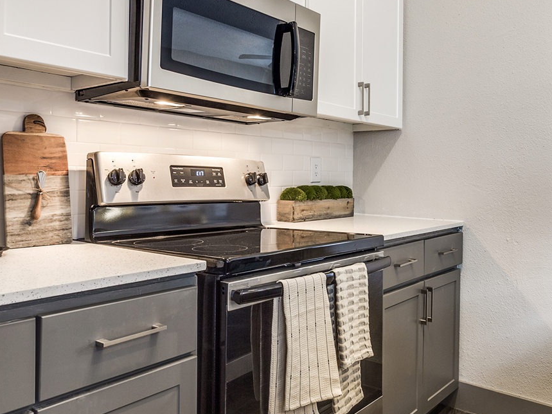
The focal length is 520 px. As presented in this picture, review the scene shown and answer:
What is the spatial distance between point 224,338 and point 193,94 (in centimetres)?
76

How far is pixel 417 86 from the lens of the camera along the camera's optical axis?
106 inches

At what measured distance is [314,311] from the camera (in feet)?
5.07

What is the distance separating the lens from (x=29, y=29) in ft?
4.32

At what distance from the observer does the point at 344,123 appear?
2.81m

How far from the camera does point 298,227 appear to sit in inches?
87.8

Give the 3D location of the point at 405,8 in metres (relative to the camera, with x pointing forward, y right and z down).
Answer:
(2.73, 0.70, -1.08)

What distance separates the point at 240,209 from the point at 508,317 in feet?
4.46

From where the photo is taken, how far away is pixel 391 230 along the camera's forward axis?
2.10 m

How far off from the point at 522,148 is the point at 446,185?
1.34 ft

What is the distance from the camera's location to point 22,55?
131 cm

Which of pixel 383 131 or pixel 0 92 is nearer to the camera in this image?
pixel 0 92

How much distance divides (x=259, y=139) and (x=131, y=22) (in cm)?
97

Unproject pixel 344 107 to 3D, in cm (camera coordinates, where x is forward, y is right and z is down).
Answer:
(234, 31, -45)

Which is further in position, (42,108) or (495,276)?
(495,276)

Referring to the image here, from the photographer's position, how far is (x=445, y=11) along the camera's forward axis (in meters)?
2.59

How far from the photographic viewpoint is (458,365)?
8.48 ft

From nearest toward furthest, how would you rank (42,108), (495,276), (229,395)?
(229,395), (42,108), (495,276)

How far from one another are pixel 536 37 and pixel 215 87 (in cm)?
157

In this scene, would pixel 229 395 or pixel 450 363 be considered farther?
pixel 450 363

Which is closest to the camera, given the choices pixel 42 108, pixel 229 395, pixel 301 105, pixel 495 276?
pixel 229 395

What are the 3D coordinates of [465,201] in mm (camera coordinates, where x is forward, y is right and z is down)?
(2550, 947, -28)

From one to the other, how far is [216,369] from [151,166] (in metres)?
0.80
